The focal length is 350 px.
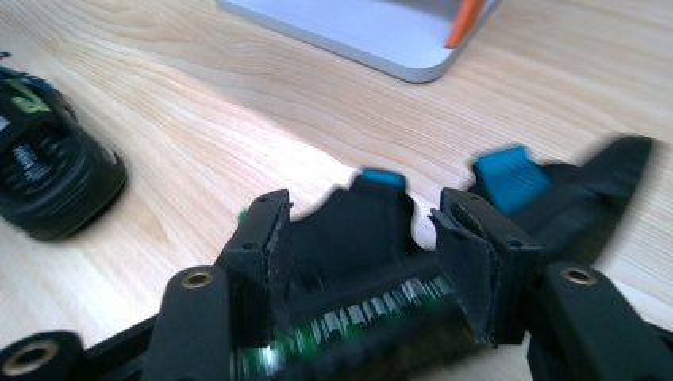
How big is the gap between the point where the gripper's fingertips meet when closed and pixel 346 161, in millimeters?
117

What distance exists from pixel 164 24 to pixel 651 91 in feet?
1.299

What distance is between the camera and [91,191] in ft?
0.693

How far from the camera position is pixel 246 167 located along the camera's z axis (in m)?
0.233

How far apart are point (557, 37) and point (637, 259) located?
6.79 inches

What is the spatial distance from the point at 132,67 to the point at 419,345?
0.323 metres

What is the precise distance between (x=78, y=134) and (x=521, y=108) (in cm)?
29.4

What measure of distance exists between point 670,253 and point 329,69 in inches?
9.34

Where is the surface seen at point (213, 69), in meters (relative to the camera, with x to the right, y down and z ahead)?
(-0.102, -0.101, 0.286)

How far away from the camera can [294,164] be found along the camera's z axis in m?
0.230

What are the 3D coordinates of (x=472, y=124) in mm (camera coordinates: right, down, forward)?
(91, -44, 229)

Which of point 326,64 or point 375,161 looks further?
point 326,64

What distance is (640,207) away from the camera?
189 millimetres

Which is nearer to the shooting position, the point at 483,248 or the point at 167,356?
the point at 167,356

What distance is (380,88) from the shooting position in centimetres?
25.4

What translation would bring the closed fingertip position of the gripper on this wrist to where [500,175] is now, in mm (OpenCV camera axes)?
(56, -12, 24)

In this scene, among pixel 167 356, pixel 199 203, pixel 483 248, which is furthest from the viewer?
pixel 199 203

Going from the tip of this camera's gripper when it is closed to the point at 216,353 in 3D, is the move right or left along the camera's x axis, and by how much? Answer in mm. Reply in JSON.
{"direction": "left", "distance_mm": 26}

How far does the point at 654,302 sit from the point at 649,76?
0.157 m

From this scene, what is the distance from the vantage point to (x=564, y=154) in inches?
8.28

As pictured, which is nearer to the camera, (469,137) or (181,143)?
(469,137)

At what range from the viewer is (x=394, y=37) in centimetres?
26.4

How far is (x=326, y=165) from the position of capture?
0.227m

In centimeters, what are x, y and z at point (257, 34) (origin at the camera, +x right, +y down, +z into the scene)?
(-6.8, -13.7, 30.2)

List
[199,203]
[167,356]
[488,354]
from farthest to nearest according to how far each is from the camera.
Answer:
1. [199,203]
2. [488,354]
3. [167,356]

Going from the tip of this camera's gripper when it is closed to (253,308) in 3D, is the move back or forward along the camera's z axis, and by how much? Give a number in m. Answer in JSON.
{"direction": "back", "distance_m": 0.041}

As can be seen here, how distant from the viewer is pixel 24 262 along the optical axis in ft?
0.710
